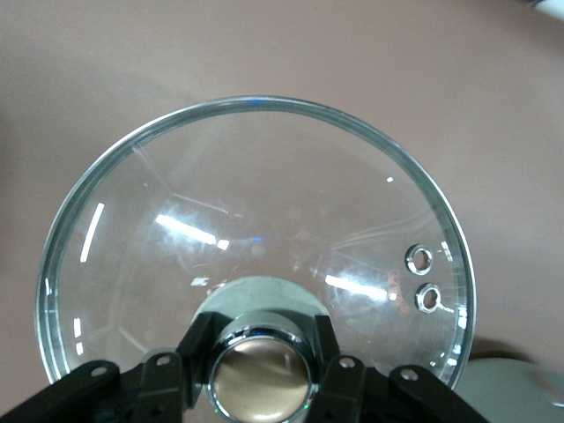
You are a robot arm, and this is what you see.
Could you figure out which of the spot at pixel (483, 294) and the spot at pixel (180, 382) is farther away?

The spot at pixel (483, 294).

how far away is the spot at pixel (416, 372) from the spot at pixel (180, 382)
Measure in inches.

2.9 inches.

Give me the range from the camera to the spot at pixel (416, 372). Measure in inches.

4.2 inches.

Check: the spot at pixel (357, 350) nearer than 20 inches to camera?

Yes.

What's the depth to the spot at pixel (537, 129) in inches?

15.7 inches.

